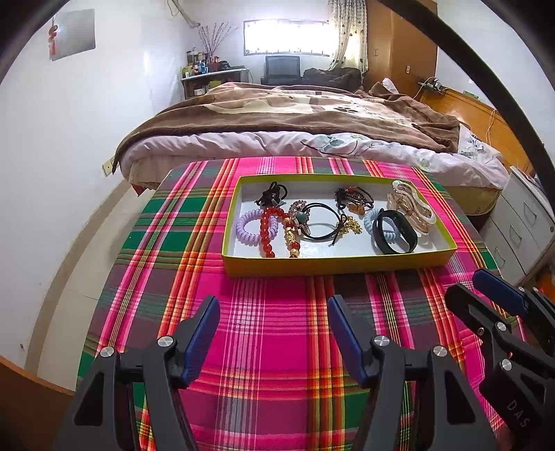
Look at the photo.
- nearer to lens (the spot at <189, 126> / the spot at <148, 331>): the spot at <148, 331>
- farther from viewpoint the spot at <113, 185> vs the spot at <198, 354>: the spot at <113, 185>
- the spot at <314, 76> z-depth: 184.1 centimetres
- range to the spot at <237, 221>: 26.7 centimetres
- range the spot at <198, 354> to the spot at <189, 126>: 77.9 centimetres
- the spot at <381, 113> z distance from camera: 106.3 centimetres
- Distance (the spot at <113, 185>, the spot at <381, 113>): 189.9 centimetres
